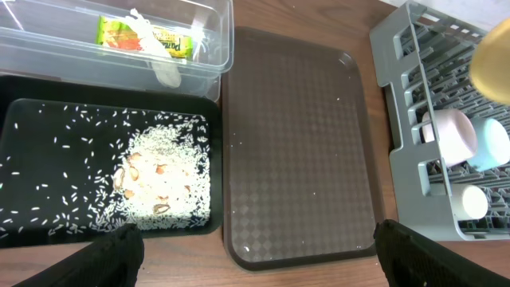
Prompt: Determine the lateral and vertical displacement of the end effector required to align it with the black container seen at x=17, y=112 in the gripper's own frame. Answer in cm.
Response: left 29.2 cm, then down 3.1 cm

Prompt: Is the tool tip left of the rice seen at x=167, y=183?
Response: nope

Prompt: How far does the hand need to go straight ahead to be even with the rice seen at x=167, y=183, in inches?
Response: 8.7 in

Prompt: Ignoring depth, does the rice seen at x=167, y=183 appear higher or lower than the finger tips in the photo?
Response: higher

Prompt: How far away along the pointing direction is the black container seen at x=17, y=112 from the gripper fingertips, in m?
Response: 0.226 m

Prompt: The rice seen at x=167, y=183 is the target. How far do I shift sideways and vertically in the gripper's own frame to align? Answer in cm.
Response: left 12.1 cm, then down 13.2 cm

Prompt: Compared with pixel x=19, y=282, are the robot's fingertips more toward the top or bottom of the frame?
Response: top

